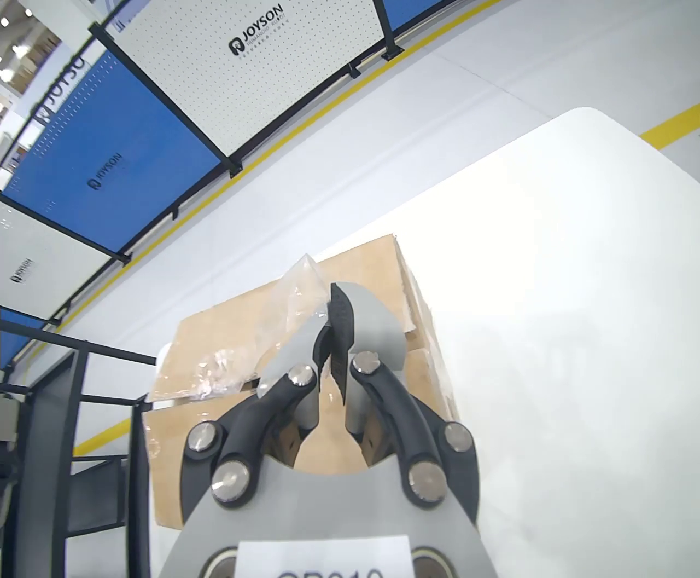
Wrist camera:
Operator: whether the box at column 246, row 350 is farther from the viewer than the spot at pixel column 252, row 218
Robot: No
Operator: Can you see whether the spot at pixel column 155, row 294 or the spot at pixel column 115, row 53 is farther from the camera?
Robot: It's the spot at pixel column 155, row 294.
Operator: Say the depth of the spot at pixel column 136, row 328. (Unit: meters) No need to be exact.
Robot: Somewhere near 2.0 metres.
Operator: How far does the spot at pixel column 158, row 277 lie from the point of view of this shot in meters? No need to be exact.
Robot: That's 2.1 metres.
